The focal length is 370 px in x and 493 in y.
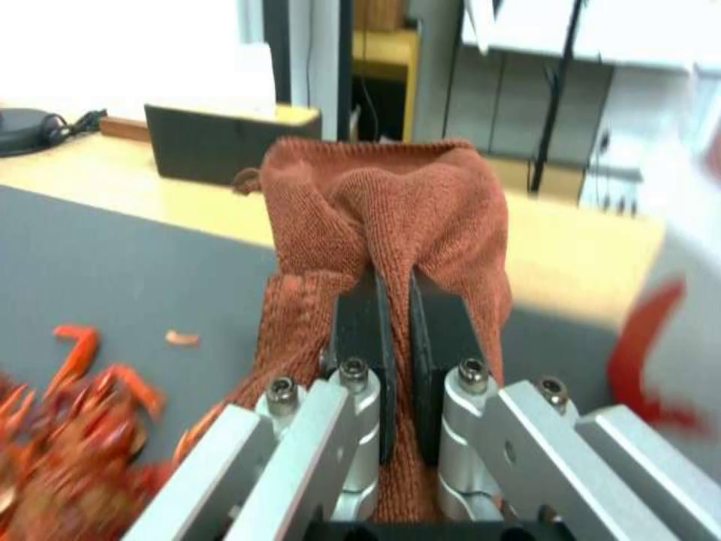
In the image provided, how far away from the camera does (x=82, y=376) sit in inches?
10.67

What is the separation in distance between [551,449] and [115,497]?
0.724 feet

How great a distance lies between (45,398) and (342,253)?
24.6 cm

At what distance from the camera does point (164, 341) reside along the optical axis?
0.990 feet

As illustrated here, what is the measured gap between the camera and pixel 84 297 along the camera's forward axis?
1.096 feet

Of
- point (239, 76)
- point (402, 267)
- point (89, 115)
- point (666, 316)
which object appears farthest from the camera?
point (89, 115)

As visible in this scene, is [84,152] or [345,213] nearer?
[345,213]

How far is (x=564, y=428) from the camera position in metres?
0.07

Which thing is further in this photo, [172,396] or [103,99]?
[103,99]

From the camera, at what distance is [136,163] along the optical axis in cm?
57.8

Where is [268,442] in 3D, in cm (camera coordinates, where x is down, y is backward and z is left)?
(2.9, -8.2, 2.1)

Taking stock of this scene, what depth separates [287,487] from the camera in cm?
6.1

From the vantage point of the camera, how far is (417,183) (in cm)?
14.6

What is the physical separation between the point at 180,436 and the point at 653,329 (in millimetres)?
315

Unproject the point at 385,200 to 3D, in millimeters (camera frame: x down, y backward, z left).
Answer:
(-21, -141, -9)

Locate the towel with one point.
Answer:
[390, 211]

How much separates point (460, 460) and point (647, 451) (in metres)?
0.04

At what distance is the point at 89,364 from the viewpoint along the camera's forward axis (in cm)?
27.8
